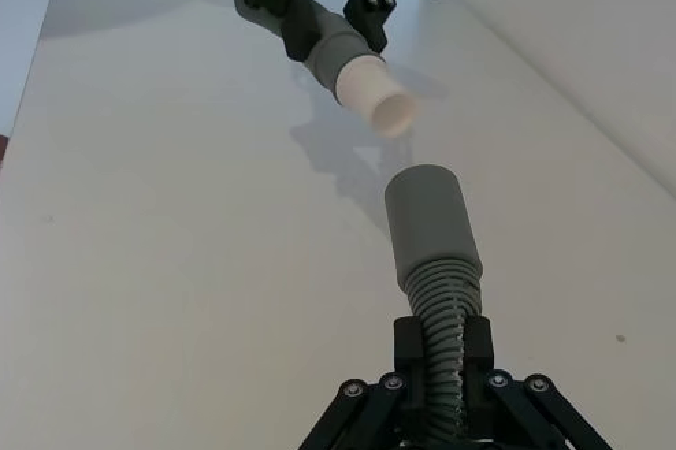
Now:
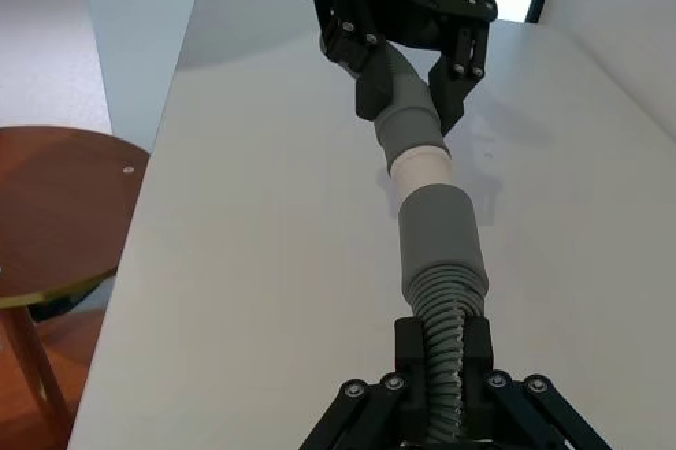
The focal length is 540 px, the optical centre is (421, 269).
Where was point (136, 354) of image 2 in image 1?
[5, 351]
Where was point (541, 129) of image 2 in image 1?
[445, 97]
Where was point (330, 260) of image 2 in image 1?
[230, 235]
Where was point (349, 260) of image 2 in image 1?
[251, 234]
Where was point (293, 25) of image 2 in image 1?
out of view
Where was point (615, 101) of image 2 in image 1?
[515, 70]
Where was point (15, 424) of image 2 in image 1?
out of view
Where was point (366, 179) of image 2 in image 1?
[265, 151]
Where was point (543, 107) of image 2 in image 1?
[446, 76]
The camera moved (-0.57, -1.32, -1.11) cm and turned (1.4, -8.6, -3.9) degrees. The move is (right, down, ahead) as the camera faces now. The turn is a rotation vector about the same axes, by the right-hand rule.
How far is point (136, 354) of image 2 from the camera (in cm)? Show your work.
Same point in image 1: (5, 351)
Lens distortion: small
Without the rotation = (5, 351) rotated by (-1.4, 8.6, 3.9) degrees = (116, 333)
Parallax in y = 333 - 354 = -21 px
Pixels from centre = 333 - 269 = 64 px
Depth = (focal length * move down - pixels from centre * move ahead) / parallax = (540 * (-1.32) - 64 * (-1.11)) / (-21) = (-712.8 - (-71.04)) / (-21) = -641.76 / (-21) = 30.6 cm
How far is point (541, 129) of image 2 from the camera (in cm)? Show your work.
Same point in image 1: (445, 97)
Lens distortion: small
Without the rotation = (445, 97) rotated by (-1.4, 8.6, 3.9) degrees = (538, 113)
Parallax in y = 113 - 129 = -16 px
Pixels from centre = 113 - 269 = -156 px
Depth = (focal length * move down - pixels from centre * move ahead) / parallax = (540 * (-1.32) - (-156) * (-1.11)) / (-16) = (-712.8 - 173.16) / (-16) = -885.96 / (-16) = 55.4 cm
